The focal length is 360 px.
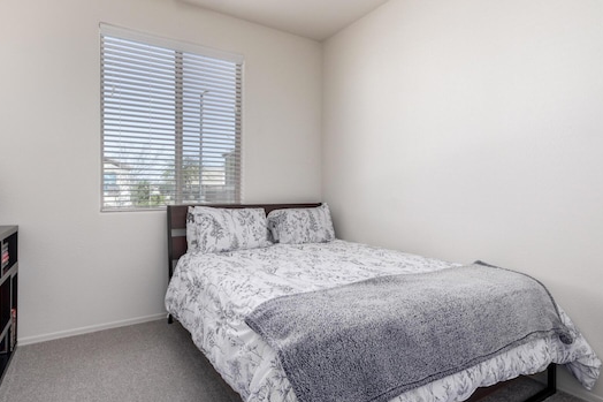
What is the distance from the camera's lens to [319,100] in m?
3.89

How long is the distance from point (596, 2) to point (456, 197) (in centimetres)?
131

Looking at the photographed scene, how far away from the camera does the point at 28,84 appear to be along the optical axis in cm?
248

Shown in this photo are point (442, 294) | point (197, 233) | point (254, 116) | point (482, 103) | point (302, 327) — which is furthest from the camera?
point (254, 116)

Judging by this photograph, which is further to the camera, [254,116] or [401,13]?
[254,116]

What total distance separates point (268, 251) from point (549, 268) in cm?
186

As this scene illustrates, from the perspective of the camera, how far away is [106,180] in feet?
9.24

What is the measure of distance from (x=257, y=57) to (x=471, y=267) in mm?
2662

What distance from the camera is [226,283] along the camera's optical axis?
1.99 meters

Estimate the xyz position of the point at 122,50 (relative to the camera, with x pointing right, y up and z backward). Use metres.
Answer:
(-1.45, 1.22, -2.82)

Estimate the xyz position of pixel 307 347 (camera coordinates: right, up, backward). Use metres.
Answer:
(0.02, -0.50, -1.23)

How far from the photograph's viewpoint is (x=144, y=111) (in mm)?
2941

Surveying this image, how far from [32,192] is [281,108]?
2230 millimetres

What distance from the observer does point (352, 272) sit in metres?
2.17

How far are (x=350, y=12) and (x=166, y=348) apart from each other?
3.18 meters

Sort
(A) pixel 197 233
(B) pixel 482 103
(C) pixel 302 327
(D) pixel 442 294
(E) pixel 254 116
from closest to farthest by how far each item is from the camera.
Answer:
(C) pixel 302 327 < (D) pixel 442 294 < (B) pixel 482 103 < (A) pixel 197 233 < (E) pixel 254 116

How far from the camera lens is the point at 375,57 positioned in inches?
126

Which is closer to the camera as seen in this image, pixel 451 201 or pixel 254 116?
pixel 451 201

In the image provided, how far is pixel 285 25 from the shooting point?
11.4ft

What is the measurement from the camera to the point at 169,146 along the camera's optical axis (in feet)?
10.1

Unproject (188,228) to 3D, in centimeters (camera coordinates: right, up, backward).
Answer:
(-92, -22, -288)

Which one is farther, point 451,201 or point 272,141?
point 272,141

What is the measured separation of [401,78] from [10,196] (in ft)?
10.1
